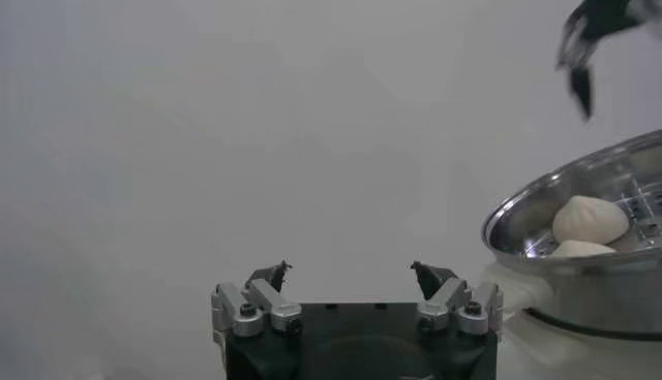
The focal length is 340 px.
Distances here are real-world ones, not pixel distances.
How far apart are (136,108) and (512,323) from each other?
64.8cm

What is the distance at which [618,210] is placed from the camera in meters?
0.392

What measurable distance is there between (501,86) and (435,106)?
0.126m

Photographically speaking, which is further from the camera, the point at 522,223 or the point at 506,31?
the point at 506,31

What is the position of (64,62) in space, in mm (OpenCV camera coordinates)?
(-458, -221, 576)

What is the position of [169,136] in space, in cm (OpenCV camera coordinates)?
(-28.7, -9.6, 59.4)

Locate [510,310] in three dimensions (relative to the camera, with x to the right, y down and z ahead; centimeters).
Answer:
(16.2, 10.8, 30.8)

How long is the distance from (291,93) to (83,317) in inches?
21.76

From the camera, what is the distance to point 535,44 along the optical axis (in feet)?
2.009

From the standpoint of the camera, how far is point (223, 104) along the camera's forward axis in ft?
1.948

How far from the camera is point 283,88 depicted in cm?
59.6

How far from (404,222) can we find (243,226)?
0.961ft

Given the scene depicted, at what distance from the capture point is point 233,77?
1.939ft

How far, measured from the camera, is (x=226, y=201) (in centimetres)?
60.7

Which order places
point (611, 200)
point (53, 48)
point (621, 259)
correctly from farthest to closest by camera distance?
point (53, 48) → point (611, 200) → point (621, 259)

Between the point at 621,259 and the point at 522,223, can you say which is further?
the point at 522,223

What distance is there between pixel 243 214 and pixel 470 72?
480 mm

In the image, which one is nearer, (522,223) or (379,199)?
(522,223)

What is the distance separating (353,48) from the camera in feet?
1.956

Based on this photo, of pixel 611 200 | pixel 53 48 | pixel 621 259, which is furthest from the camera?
pixel 53 48

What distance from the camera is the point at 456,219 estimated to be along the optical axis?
630mm

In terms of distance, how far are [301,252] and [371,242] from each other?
130mm

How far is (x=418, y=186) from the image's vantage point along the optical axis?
62.0cm
